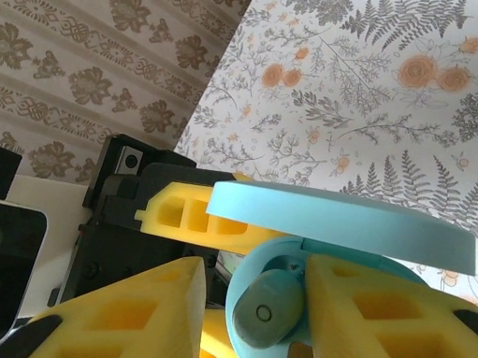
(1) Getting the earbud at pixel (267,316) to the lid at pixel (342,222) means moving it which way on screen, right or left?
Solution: right
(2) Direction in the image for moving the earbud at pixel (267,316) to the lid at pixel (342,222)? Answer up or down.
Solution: up
